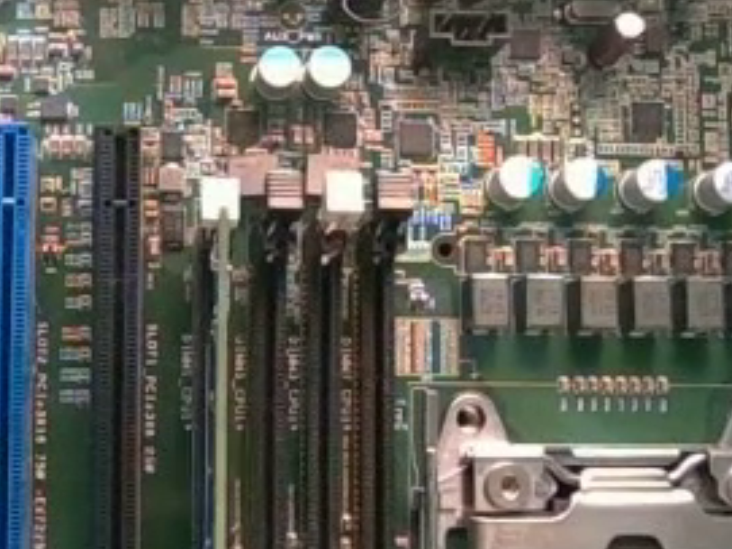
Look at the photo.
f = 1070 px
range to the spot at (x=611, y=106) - 8.9 inches.
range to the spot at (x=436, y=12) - 8.3 inches.
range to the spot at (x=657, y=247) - 8.8 inches.
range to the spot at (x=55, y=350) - 7.7 inches.
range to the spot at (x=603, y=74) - 8.9 inches.
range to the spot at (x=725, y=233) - 8.9 inches.
